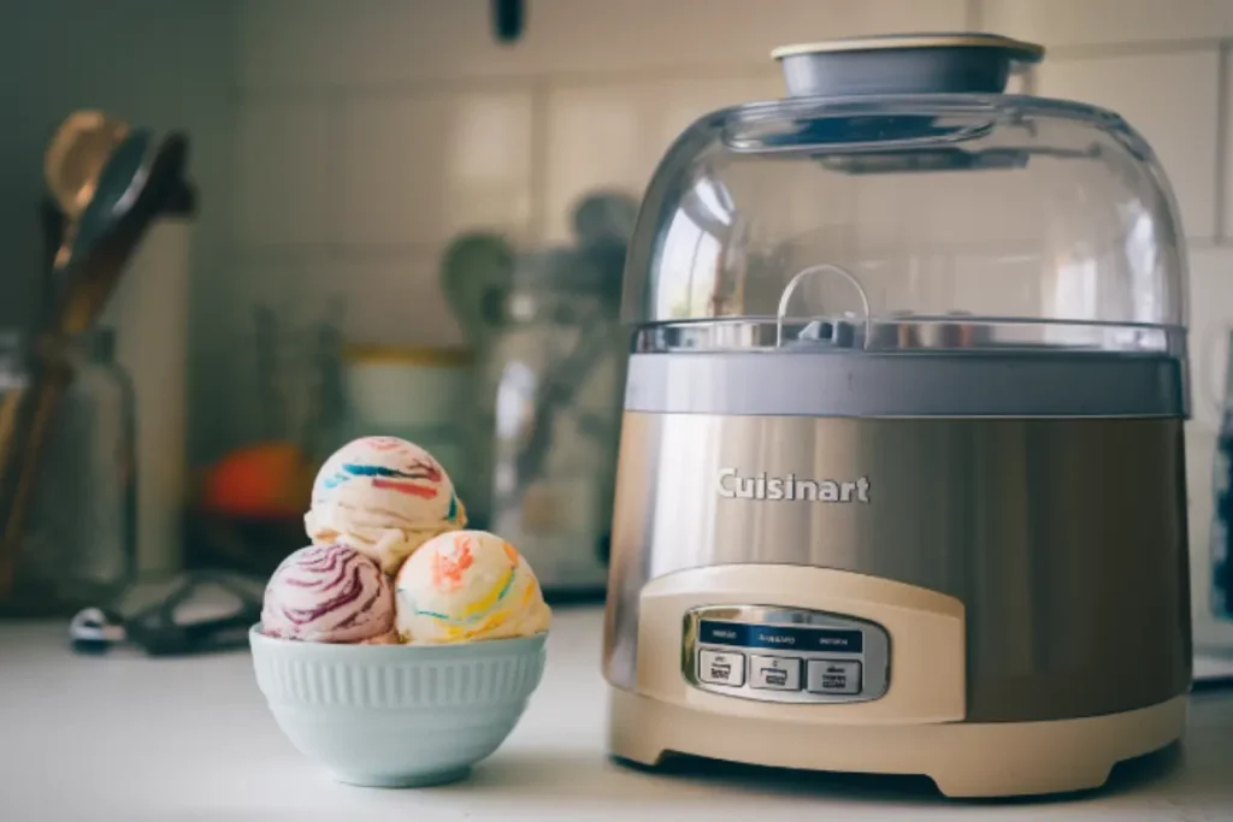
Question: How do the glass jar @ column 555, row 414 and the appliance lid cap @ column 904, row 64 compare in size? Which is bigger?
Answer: the glass jar

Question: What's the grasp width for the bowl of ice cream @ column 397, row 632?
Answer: 11.4 cm

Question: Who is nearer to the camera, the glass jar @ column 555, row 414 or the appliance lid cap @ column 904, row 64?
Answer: the appliance lid cap

